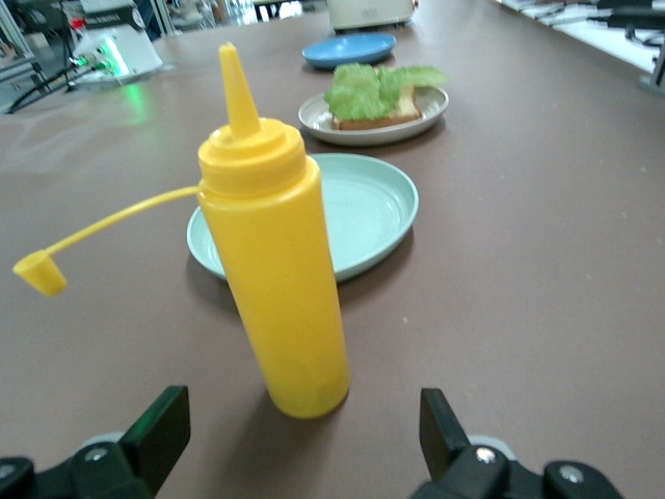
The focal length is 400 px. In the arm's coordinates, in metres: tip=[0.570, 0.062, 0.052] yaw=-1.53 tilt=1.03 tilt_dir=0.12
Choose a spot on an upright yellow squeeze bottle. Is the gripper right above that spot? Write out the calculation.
Upright yellow squeeze bottle: pixel (275, 271)
Spot straight below the gripper: (328, 459)
Error right in the picture ≈ -0.003 m
Error up in the picture ≈ 0.021 m
Picture right, in the arm's axes = (cos(yaw), sin(yaw)) = (cos(-1.53), sin(-1.53)) = (0.041, -0.999)
Picture up, in the arm's axes = (-sin(yaw), cos(yaw)) = (0.999, 0.041)
Move = error right × picture right + error up × picture up = -0.003 × (0.041, -0.999) + 0.021 × (0.999, 0.041) = (0.021, 0.004) m
New position = tip + move = (0.570, 0.062) + (0.021, 0.004) = (0.591, 0.066) m
Length of the move = √(0.021² + 0.004²) = 0.021 m
Lined up (within 0.02 m)? 0.021 ≥ 0.02, so no
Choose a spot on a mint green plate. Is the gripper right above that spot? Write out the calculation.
Mint green plate: pixel (369, 208)
Spot straight below the gripper: (328, 459)
Error right in the picture ≈ 0.038 m
Error up in the picture ≈ 0.217 m
Picture right, in the arm's axes = (cos(yaw), sin(yaw)) = (cos(-1.53), sin(-1.53)) = (0.041, -0.999)
Picture up, in the arm's axes = (-sin(yaw), cos(yaw)) = (0.999, 0.041)
Move = error right × picture right + error up × picture up = 0.038 × (0.041, -0.999) + 0.217 × (0.999, 0.041) = (0.218, -0.029) m
New position = tip + move = (0.570, 0.062) + (0.218, -0.029) = (0.788, 0.033) m
Length of the move = √(0.218² + (-0.029)²) = 0.220 m
Lined up (within 0.02 m)? 0.220 ≥ 0.02, so no
